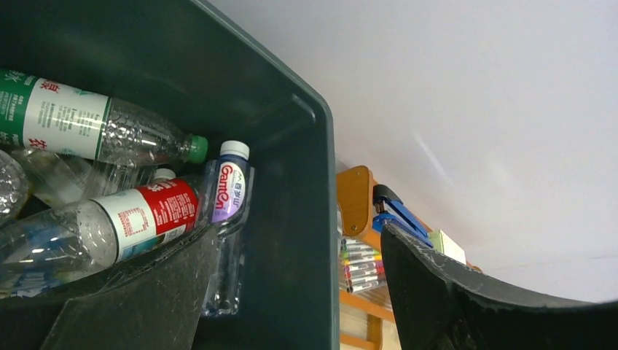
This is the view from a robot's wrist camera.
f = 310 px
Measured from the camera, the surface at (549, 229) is 0.643 m away.
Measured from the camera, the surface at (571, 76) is 0.336 m away.
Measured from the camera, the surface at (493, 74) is 0.339 m away.
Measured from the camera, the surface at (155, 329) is 0.091 m away.
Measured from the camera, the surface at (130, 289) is 0.078 m away.
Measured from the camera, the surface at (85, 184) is 0.292 m away.
